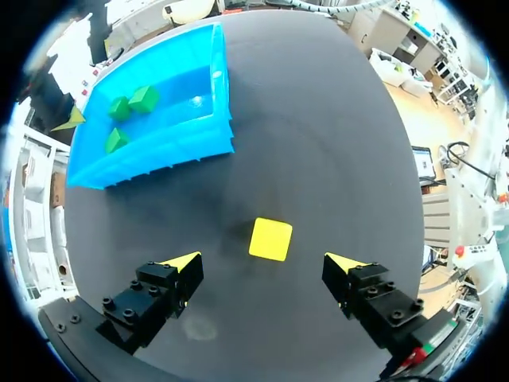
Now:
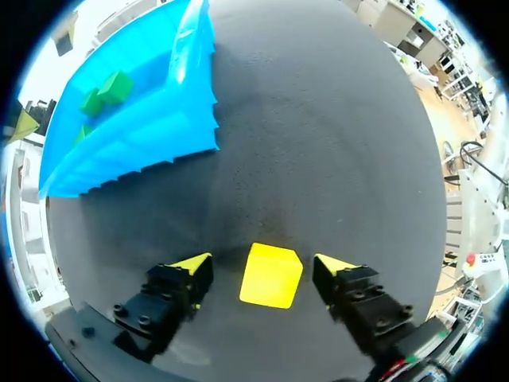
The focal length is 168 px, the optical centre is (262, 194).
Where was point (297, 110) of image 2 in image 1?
[292, 124]
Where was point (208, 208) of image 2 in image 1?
[226, 196]
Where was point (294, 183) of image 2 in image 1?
[289, 177]
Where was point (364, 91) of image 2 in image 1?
[346, 106]
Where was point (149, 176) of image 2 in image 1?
[177, 172]
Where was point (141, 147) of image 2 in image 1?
[180, 148]
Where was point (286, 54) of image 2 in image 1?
[284, 77]
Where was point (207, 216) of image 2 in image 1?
[225, 202]
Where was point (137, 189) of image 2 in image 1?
[165, 182]
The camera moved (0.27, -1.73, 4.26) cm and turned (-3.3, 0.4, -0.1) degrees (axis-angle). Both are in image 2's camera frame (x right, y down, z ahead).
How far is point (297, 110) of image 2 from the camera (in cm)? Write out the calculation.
Match in image 1: (292, 124)
Lens distortion: too large to triangulate
Depth by eye ≈ 12.0 cm
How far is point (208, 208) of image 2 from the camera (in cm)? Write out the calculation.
Match in image 1: (226, 196)
Lens distortion: small
Without the rotation = (226, 196) rotated by (3.3, -0.4, 0.1) degrees = (225, 186)
Parallax in y = 186 − 208 = -22 px
Pixels from centre = 186 − 194 = -8 px
Depth = (focal length × move down − pixels from centre × move ahead) ÷ parallax = (168 × (-1.73) − (-8) × 4.26) ÷ (-22) = (-290.64 − (-34.08)) ÷ (-22) = -256.56 ÷ (-22) = 11.7 cm
